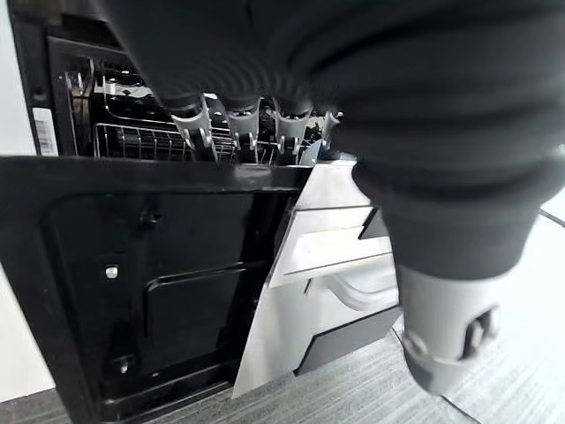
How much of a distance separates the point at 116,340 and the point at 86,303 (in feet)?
0.114

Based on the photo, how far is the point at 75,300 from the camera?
0.122 meters

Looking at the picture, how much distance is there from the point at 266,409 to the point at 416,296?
650 mm

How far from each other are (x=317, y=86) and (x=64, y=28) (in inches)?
12.38

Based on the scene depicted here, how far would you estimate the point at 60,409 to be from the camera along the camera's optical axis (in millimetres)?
505

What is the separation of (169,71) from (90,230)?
0.265ft

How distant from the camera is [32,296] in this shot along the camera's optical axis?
10.7 centimetres

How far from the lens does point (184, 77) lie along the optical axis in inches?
2.72

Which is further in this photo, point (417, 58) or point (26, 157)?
point (26, 157)

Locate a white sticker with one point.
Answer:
(45, 131)

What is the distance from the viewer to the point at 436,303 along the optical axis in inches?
2.95

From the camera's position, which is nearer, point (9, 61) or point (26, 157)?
point (26, 157)

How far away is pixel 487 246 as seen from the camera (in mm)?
62

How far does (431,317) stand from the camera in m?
0.078

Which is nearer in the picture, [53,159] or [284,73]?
[284,73]

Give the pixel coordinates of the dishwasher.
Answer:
(159,292)

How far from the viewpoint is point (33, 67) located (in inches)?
9.90

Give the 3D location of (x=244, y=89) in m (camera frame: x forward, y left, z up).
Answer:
(0.075, 0.012, 0.038)

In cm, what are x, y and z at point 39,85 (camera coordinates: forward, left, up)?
(26.1, 24.0, 13.8)
